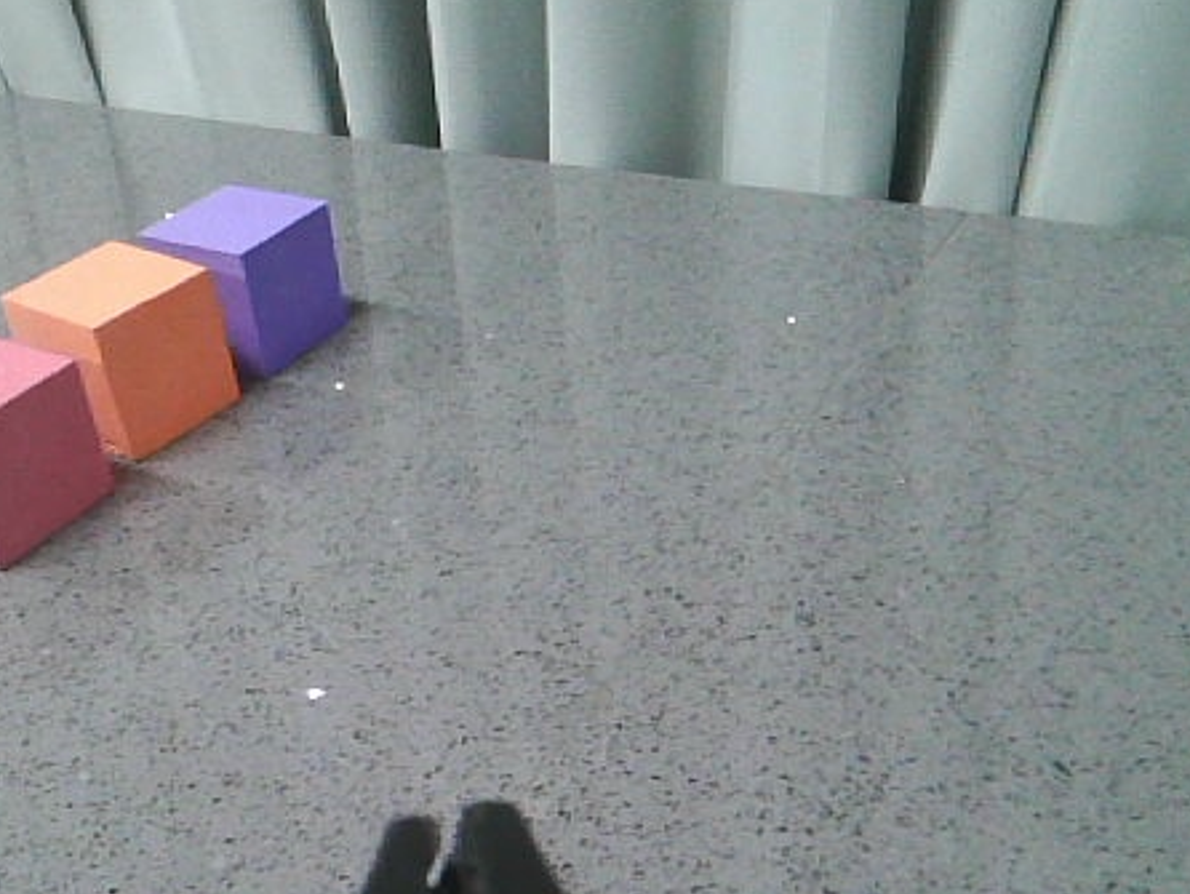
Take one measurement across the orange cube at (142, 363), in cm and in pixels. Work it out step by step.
Real size ~ 8.4 cm
Edge pixels: (85, 254), (180, 433)
Size in pixels = sqrt((180 - 85)**2 + (433 - 254)**2) = 203 px
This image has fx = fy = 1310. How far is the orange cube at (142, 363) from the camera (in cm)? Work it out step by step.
Distance = focal length * real size / size in pixels = 1310 * 8.4 / 203 = 54.2 cm
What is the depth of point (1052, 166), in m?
0.619
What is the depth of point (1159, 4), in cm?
56.1
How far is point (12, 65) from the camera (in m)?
0.967
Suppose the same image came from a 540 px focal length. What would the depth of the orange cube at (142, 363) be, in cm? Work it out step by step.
Distance = focal length * real size / size in pixels = 540 * 8.4 / 203 = 22.3 cm
